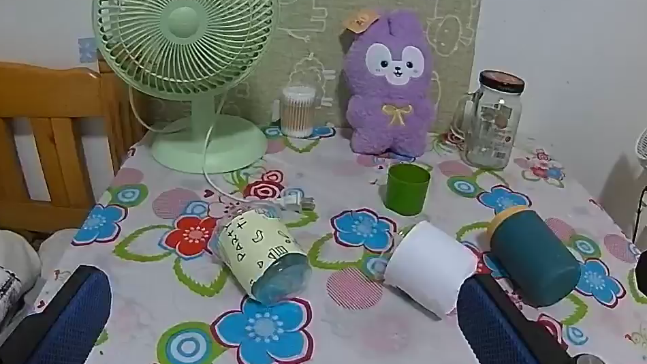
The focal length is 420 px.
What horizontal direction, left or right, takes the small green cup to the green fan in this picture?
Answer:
left
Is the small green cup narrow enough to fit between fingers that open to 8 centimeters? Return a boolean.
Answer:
true
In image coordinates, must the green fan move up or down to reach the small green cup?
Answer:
down
